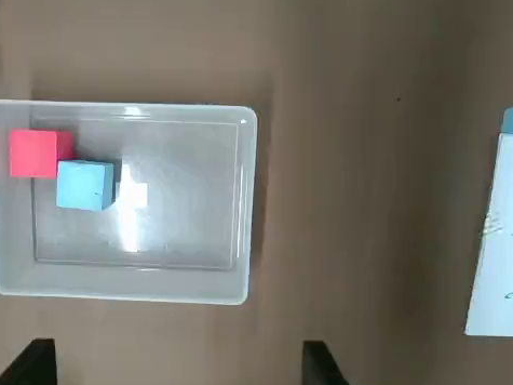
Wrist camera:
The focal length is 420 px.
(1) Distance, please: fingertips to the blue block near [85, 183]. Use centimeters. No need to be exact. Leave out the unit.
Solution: 42
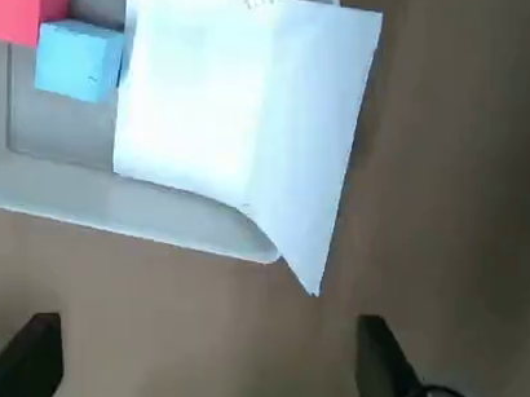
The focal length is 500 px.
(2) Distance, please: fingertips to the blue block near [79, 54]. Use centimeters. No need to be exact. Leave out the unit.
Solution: 35
